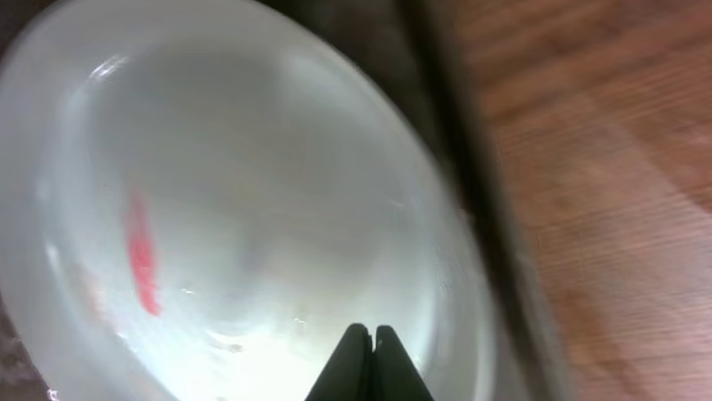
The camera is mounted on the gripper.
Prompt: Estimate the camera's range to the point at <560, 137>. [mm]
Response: 100 millimeters

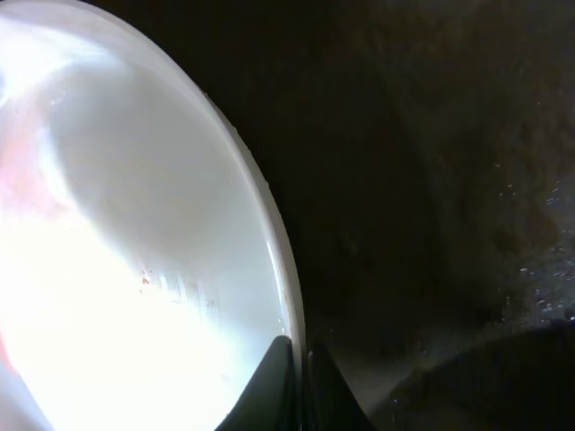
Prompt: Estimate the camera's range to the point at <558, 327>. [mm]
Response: 81 millimeters

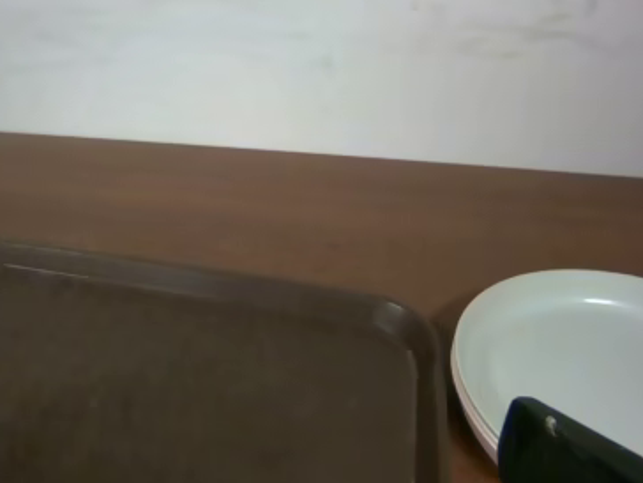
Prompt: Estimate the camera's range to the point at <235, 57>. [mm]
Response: 590 millimeters

